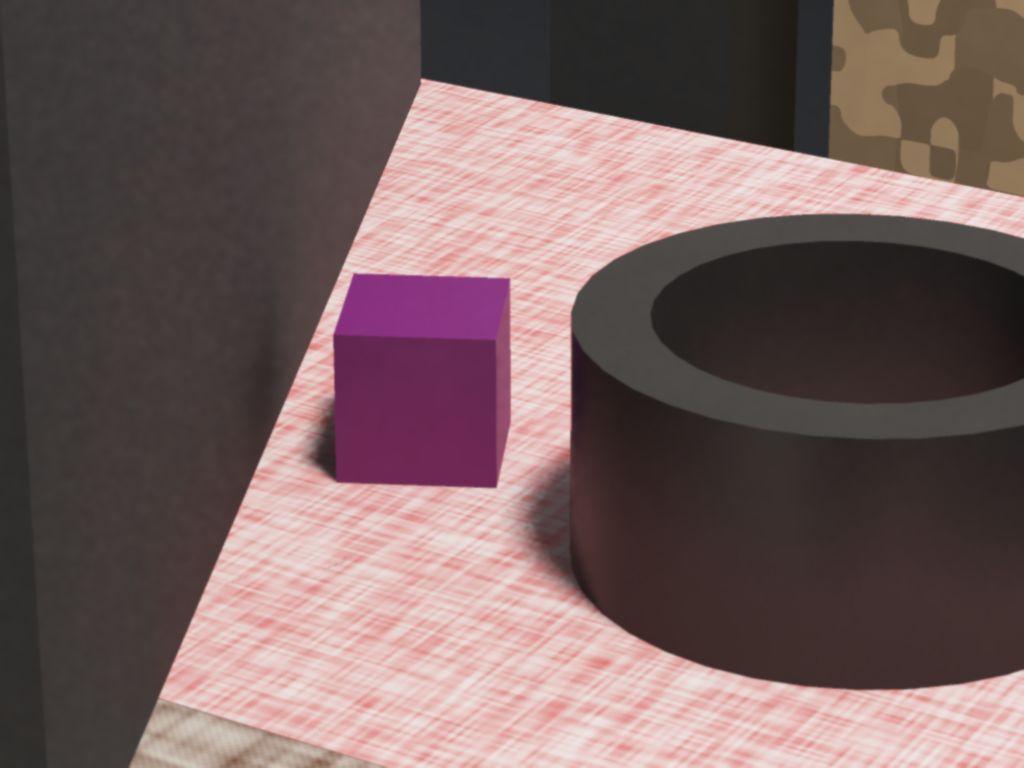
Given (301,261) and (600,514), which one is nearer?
(600,514)

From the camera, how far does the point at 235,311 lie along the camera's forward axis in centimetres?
69.3

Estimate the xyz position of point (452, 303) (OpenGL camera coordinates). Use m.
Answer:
(-0.012, 0.016, -0.718)

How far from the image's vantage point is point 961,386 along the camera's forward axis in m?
0.706

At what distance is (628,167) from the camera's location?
0.876 m

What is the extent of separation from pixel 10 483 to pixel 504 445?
20.4cm

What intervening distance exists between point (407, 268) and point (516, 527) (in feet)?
0.436

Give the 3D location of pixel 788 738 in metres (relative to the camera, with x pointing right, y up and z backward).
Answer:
(0.047, -0.060, -0.624)

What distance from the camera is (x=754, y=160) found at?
88.0 cm

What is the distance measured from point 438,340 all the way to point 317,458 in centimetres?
4.1

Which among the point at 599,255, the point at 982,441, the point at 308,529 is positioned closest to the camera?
the point at 982,441

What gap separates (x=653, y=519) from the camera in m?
0.645

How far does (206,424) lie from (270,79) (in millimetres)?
83

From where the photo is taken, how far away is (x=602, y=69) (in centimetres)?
233.0

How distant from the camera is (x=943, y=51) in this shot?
2.072 m

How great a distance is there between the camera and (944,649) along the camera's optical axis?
0.638 m

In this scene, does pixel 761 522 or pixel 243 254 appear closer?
pixel 761 522

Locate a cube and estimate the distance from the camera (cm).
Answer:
[422,380], 70.6 cm
